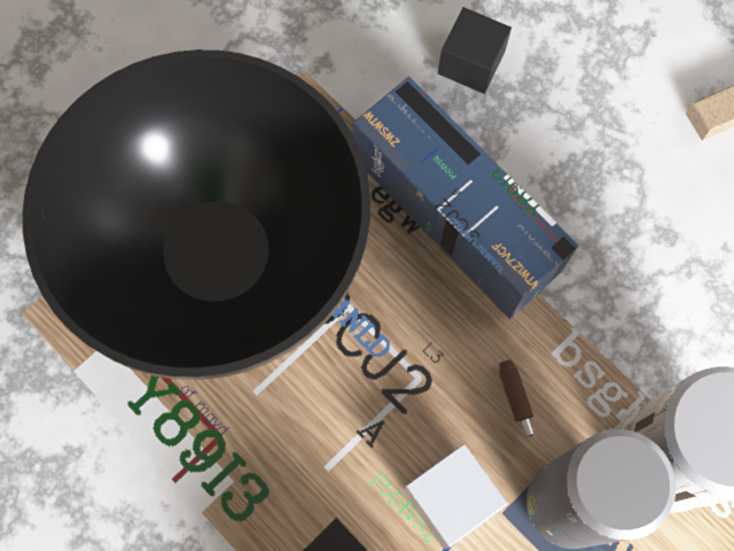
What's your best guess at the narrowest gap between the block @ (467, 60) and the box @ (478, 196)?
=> ~3.8 cm
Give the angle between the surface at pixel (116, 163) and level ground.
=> ~49°
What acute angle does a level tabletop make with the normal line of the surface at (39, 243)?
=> ~7°
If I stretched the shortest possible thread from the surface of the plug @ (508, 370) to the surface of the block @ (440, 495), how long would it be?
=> ~3.9 cm
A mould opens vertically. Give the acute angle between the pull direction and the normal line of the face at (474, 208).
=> ~0°
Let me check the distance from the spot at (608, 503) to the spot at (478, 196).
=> ~20.7 cm
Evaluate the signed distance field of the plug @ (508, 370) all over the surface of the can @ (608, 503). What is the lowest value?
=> ~1.9 cm
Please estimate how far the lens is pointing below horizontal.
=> ~73°
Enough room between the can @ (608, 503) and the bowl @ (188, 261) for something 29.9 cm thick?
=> No
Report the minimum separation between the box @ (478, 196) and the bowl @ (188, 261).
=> ~1.6 cm
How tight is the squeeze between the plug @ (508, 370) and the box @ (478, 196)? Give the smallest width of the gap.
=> ~2.7 cm
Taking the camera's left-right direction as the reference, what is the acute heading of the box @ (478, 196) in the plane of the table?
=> ~48°
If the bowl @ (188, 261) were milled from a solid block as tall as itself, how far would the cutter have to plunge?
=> ~8.3 cm
